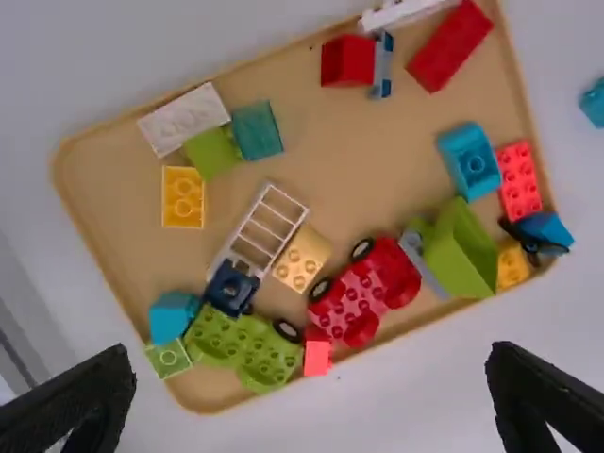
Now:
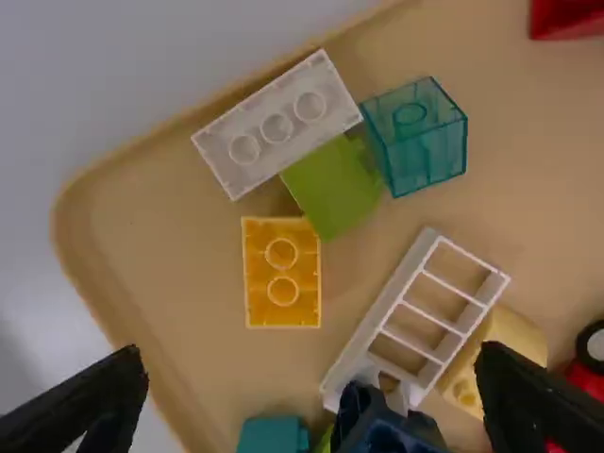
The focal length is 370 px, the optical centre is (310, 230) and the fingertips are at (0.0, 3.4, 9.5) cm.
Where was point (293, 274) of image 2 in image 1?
[189, 199]
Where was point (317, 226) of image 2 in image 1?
[200, 171]
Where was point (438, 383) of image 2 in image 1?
[271, 268]
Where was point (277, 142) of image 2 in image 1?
[184, 127]
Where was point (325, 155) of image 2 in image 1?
[208, 137]
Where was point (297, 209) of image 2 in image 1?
[192, 164]
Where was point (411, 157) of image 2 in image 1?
[252, 141]
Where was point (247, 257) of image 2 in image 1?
[164, 188]
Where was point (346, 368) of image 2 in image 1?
[220, 257]
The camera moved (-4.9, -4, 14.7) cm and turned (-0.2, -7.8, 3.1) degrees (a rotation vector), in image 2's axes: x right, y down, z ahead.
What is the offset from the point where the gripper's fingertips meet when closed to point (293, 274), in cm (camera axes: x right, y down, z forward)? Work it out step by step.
In image 1: (189, 199)
Lens distortion: small
Corrected for the turn = (189, 199) rotated by (0.2, 7.8, -3.1) degrees = (241, 204)
Parallax in y = 204 − 274 = -70 px
Pixels from centre = 204 − 230 = -26 px
Depth = (focal length × move down − pixels from centre × move ahead) ÷ parallax = (370 × (-4) − (-26) × 14.7) ÷ (-70) = (-1480 − (-382.2)) ÷ (-70) = -1097.8 ÷ (-70) = 15.7 cm
Right of the camera = (x − centre x) × depth ÷ focal length = (293 − 310) × 15.7 ÷ 370 = -0.7 cm
Down from the camera = (y − centre y) × depth ÷ focal length = (274 − 230) × 15.7 ÷ 370 = 1.9 cm
Offset = (right, down, depth) − fingertips = (-0.7, 1.9, 15.7) − (0.0, 3.4, 9.5) = (-0.7, -1.5, 6.2) cm
Would the fingertips close on that exact spot? no
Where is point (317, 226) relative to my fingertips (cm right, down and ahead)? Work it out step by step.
In image 1: (200, 171)
Lens distortion: small
Corrected for the turn = (200, 171) rotated by (0.2, 7.8, -3.1) degrees = (250, 176)
Parallax in x = 250 − 317 = -67 px
Pixels from centre = 250 − 310 = -60 px
Depth = (focal length × move right − pixels from centre × move ahead) ÷ parallax = (370 × (-4.9) − (-60) × 14.7) ÷ (-67) = (-1813 − (-882)) ÷ (-67) = -931 ÷ (-67) = 13.9 cm
Right of the camera = (x − centre x) × depth ÷ focal length = (317 − 310) × 13.9 ÷ 370 = 0.3 cm
Down from the camera = (y − centre y) × depth ÷ focal length = (226 − 230) × 13.9 ÷ 370 = -0.2 cm
Offset = (right, down, depth) − fingertips = (0.3, -0.2, 13.9) − (0.0, 3.4, 9.5) = (0.3, -3.6, 4.4) cm
Would the fingertips close on that exact spot? no
